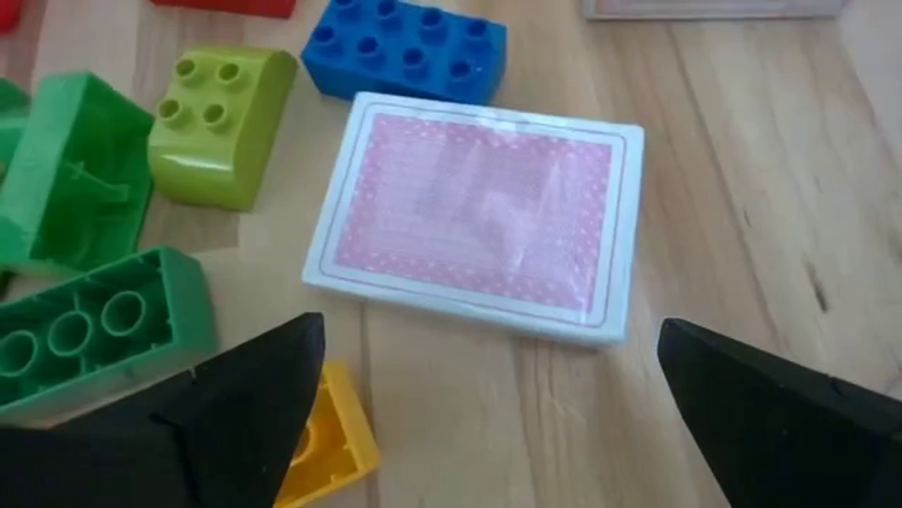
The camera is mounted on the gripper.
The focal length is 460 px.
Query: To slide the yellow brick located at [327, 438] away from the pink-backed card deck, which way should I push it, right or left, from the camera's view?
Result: left
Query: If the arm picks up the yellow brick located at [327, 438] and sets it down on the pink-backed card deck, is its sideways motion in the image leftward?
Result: no
